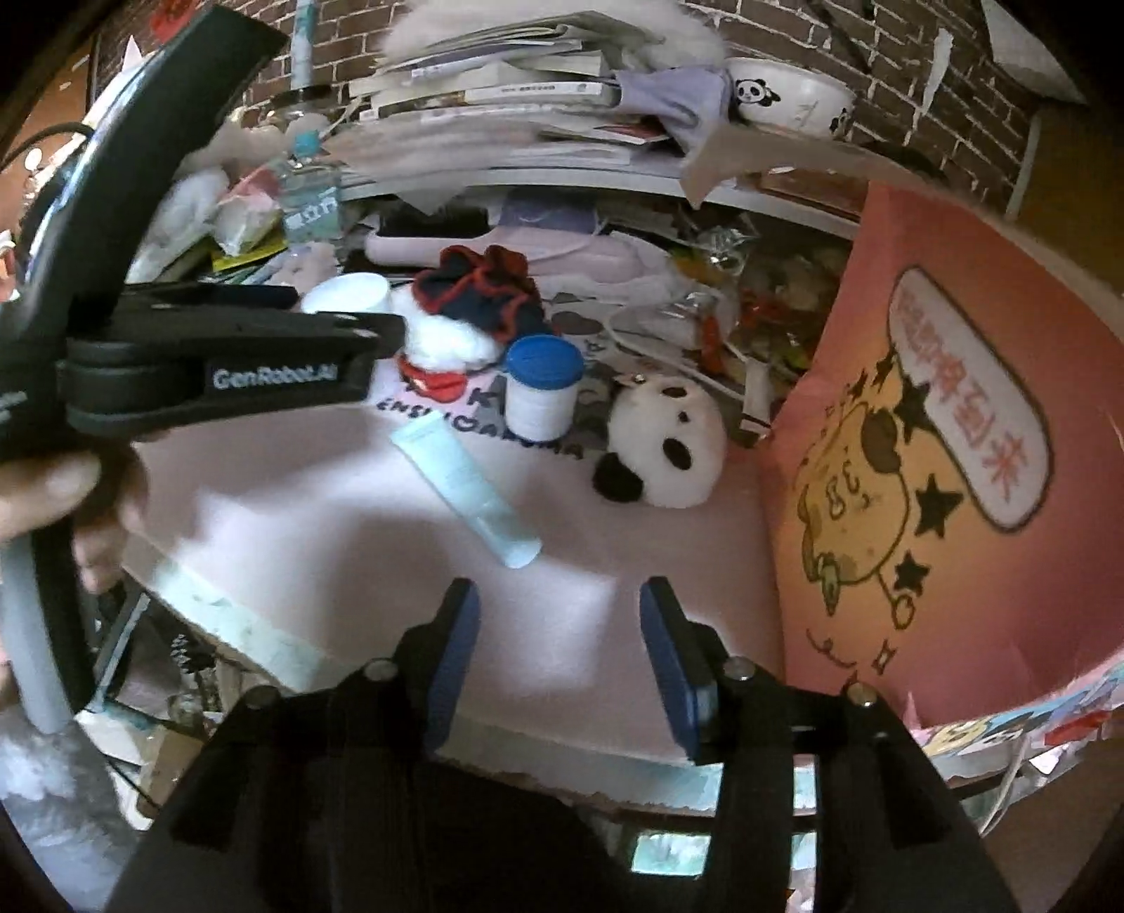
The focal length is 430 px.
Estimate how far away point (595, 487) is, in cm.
15.9
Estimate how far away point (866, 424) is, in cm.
9.9
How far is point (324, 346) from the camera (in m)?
0.095
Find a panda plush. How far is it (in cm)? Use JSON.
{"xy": [665, 458], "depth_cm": 15.1}
